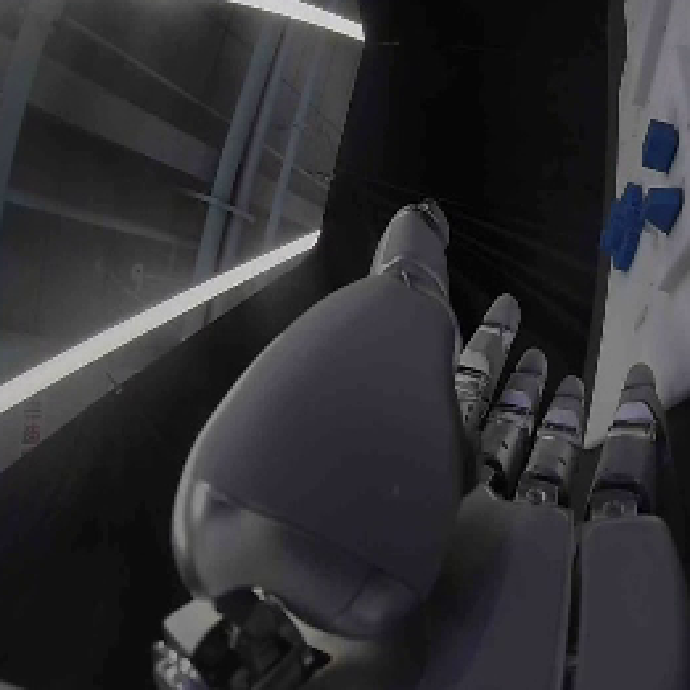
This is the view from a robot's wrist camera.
Query: How much farther away does the surface at (x=181, y=233) sit than the surface at (x=154, y=77)?
Result: 0.47m.
Query: So how much further back is the surface at (x=117, y=257) than the surface at (x=104, y=56), then?
Result: 0.48m.
Query: Depth reading at the surface at (x=101, y=14)?
Result: 1.44m.
Query: Let me know whether the surface at (x=75, y=125) is farther from the camera than 0.7m. (Y/N)
Result: Y.
